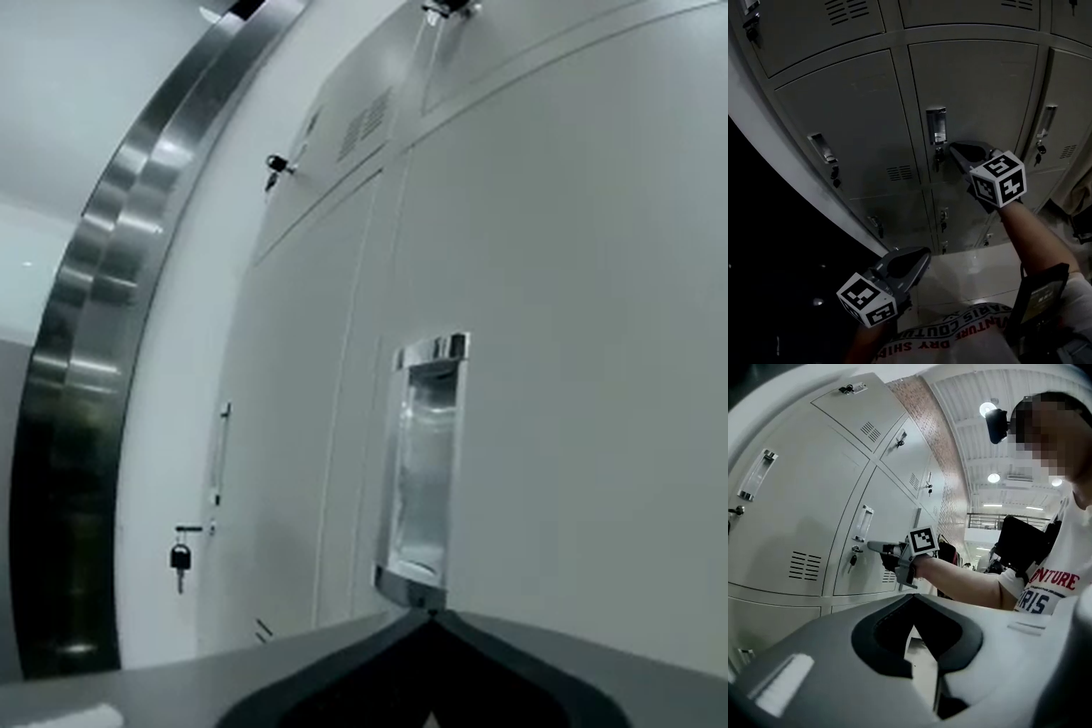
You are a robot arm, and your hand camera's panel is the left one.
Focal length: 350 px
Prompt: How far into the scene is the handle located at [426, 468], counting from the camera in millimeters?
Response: 128 mm

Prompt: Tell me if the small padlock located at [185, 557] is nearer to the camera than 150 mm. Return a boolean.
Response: False

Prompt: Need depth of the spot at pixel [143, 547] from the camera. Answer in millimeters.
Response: 362 mm

